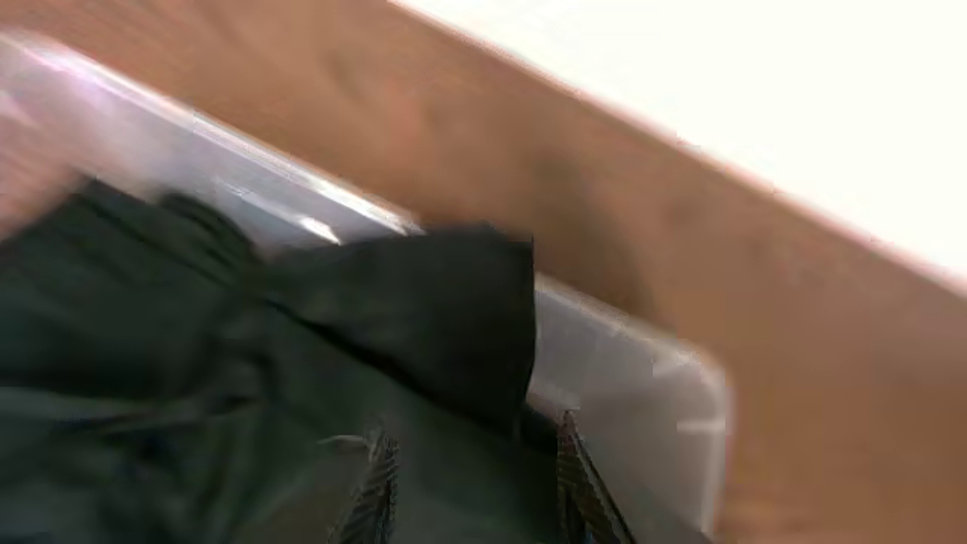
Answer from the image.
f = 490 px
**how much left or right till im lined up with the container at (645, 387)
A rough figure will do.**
Right by 0.10 meters.

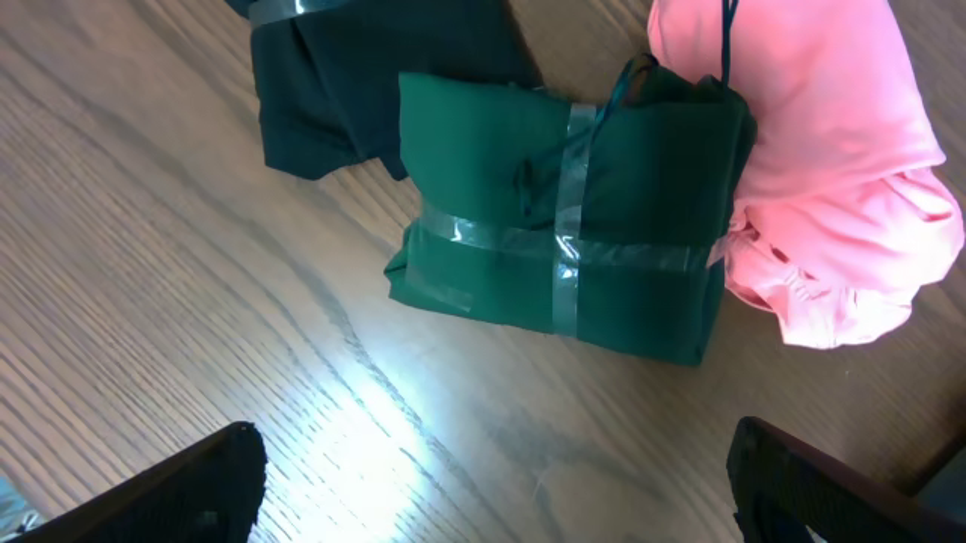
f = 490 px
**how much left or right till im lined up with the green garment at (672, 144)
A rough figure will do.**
Right by 0.08 meters.

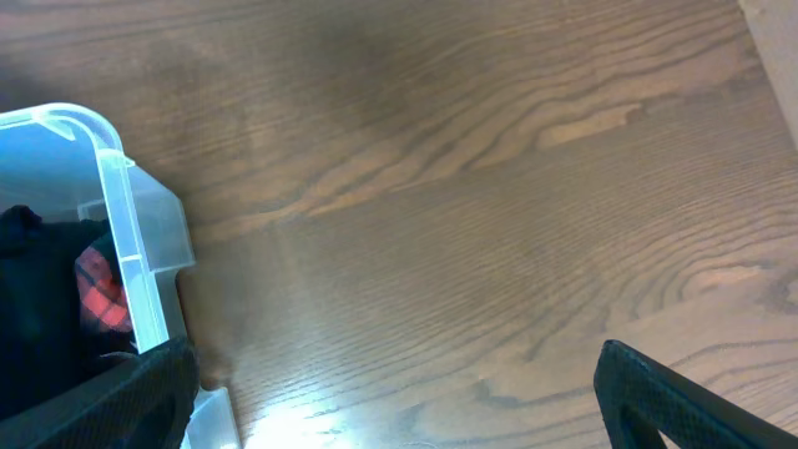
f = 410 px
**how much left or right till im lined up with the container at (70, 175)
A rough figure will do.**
Left by 0.22 meters.

